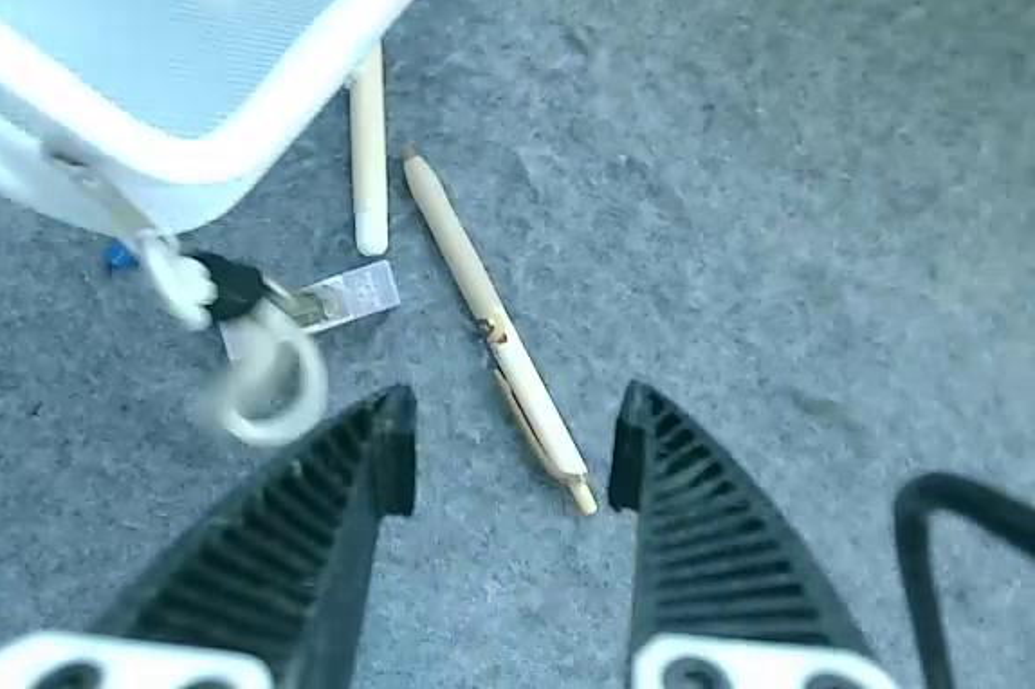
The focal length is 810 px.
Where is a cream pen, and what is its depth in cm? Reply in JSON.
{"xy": [485, 320], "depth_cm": 28.2}
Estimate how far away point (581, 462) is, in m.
0.28
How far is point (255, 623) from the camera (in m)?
0.08
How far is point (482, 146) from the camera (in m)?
0.30
